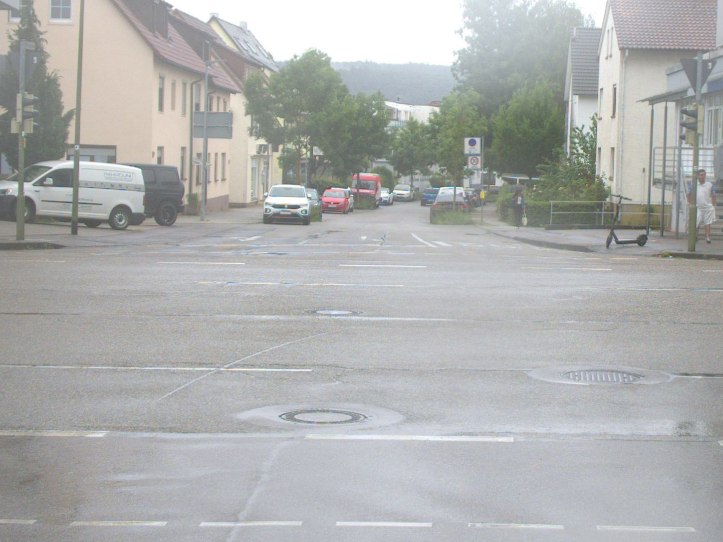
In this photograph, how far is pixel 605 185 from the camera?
7535 centimetres

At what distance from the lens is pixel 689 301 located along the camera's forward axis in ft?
75.2

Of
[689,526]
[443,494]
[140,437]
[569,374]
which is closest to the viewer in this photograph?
[689,526]

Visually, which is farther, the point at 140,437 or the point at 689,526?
the point at 140,437

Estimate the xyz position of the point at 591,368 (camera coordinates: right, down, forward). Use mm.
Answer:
(2169, 919, 16100)

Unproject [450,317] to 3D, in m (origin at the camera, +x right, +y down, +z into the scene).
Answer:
(1.09, 0.56, 20.80)

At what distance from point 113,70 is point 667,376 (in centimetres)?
5222

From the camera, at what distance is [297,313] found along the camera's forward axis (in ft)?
68.9

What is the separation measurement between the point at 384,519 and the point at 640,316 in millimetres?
12210

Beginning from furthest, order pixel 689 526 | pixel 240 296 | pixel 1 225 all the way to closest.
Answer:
pixel 1 225, pixel 240 296, pixel 689 526

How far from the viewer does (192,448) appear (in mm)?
12102

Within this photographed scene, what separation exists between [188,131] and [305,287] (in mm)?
48318

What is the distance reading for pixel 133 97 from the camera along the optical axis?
66.1 m

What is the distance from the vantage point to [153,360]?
1653 centimetres

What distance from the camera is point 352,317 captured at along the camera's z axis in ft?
68.2

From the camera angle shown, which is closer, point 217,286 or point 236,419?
point 236,419

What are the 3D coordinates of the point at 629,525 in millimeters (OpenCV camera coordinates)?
(1457, 1377, 9257)

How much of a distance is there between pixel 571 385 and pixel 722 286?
1063 cm

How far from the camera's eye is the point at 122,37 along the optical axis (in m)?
65.9

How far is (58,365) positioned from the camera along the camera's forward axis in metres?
16.3

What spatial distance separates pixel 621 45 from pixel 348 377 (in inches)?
2582

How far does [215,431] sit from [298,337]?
5729 mm

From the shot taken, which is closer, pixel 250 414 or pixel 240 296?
pixel 250 414
